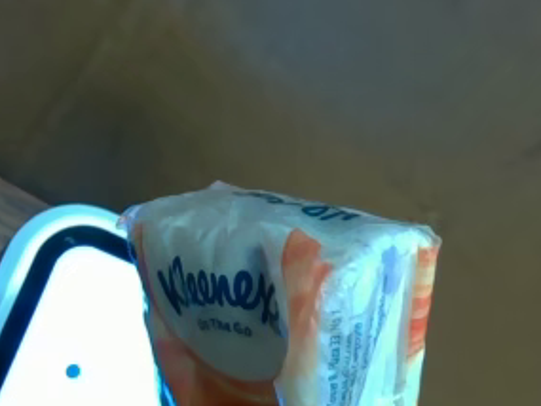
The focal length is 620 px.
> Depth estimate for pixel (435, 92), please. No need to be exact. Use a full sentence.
Seen from the camera, pixel (435, 92) lies at a depth of 21 cm.
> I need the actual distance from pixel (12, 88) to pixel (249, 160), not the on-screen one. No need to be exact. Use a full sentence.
Between pixel (12, 88) and pixel (249, 160), the distance is 10 cm.
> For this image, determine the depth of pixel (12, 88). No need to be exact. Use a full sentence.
In camera coordinates, pixel (12, 88) has a depth of 26 cm.
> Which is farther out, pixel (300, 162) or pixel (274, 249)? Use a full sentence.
From the camera's viewpoint, the farther of pixel (300, 162) and pixel (274, 249) is pixel (300, 162).
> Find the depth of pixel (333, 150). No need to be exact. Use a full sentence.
Pixel (333, 150) sits 24 cm from the camera.
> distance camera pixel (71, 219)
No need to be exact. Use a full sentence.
The camera sees pixel (71, 219) at a depth of 19 cm.
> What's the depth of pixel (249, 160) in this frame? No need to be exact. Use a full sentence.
The z-distance from the camera to pixel (249, 160) is 26 cm.
